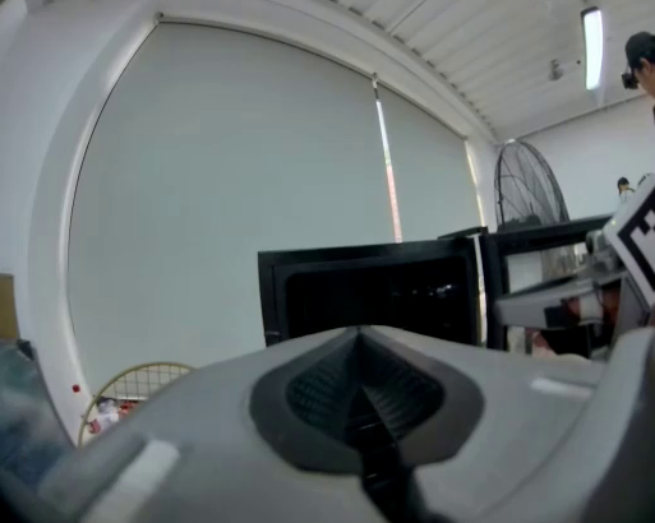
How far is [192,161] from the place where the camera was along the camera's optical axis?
71.5 centimetres

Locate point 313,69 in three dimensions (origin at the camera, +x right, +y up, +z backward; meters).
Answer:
(-0.143, 1.347, -0.976)

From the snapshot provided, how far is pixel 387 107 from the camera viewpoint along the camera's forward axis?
1281 millimetres

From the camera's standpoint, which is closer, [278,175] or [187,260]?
[187,260]

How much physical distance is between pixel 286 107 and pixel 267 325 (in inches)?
46.08

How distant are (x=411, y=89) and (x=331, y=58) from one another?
898 millimetres

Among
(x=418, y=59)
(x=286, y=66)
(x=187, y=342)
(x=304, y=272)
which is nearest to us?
(x=304, y=272)

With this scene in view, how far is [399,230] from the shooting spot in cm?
124.4

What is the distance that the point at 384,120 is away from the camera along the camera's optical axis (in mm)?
1250

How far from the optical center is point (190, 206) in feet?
2.382

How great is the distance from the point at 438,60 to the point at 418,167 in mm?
1324

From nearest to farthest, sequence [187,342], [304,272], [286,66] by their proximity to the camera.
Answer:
[304,272], [187,342], [286,66]

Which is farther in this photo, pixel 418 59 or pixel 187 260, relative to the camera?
pixel 418 59

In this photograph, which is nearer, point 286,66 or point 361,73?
point 286,66

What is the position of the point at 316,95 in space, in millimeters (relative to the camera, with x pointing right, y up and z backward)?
(-105, 1076, -985)

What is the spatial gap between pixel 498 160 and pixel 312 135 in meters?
3.283

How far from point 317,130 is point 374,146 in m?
0.447

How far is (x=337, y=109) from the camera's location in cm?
105.5

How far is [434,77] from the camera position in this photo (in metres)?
1.229

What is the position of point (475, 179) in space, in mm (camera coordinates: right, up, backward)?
(1943, 1042, -1948)

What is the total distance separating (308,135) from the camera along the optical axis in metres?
0.963

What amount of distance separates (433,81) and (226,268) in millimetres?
2435

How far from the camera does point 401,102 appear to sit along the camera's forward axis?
137.7cm
